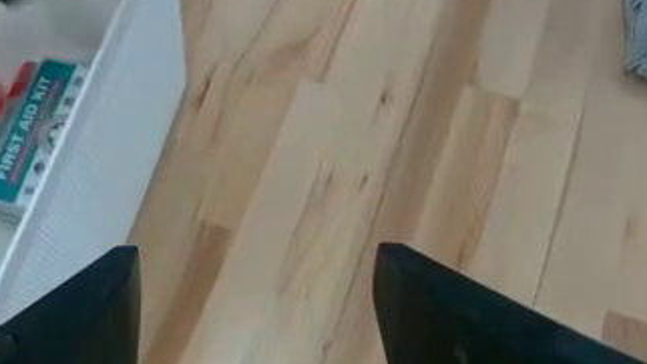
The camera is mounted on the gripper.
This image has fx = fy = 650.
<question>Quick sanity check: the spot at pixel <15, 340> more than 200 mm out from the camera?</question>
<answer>nope</answer>
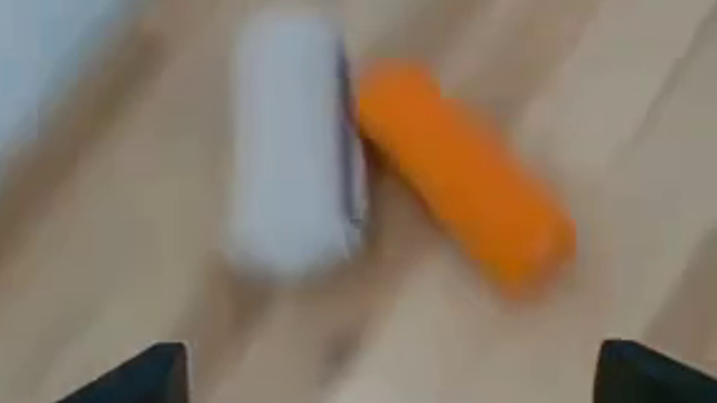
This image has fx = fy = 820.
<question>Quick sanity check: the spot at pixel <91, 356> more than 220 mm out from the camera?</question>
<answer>yep</answer>
